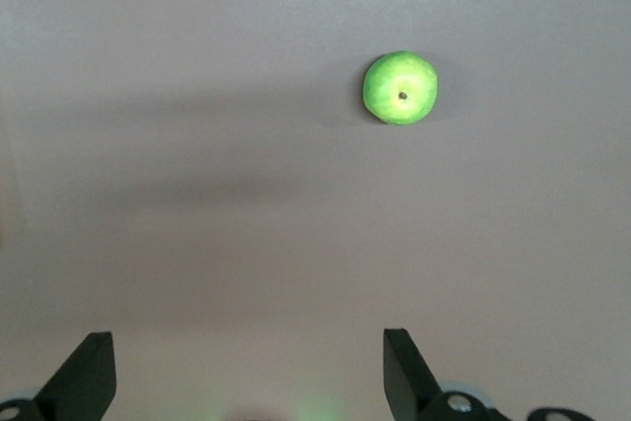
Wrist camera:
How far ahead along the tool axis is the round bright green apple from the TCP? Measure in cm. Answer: Roughly 32.3 cm.
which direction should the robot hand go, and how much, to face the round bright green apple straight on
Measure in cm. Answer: I'd say 14.0 cm right and 11.7 cm up.
